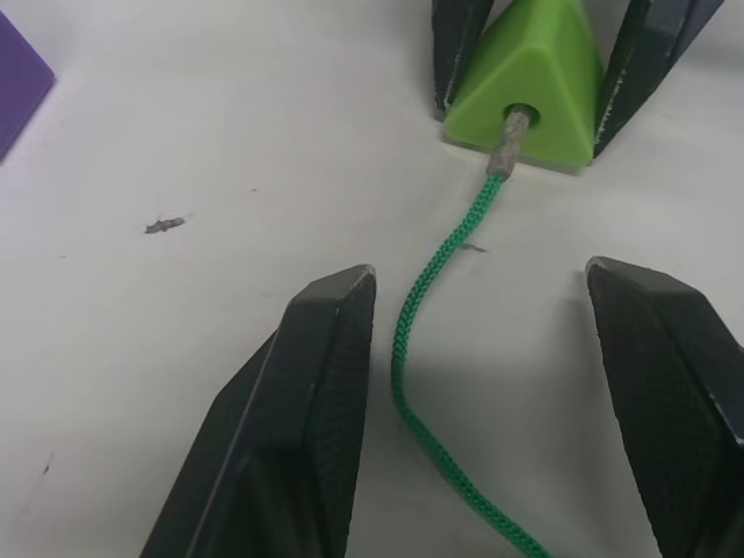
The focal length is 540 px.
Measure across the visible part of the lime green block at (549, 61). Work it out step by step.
True size ≈ 2.7 cm
Endpoints: (479, 45), (602, 74)
Size in the image = sqrt((602 - 479)^2 + (74 - 45)^2) = 126 px
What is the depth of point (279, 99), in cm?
12.1
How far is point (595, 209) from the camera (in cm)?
11.4
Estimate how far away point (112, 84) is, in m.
0.123
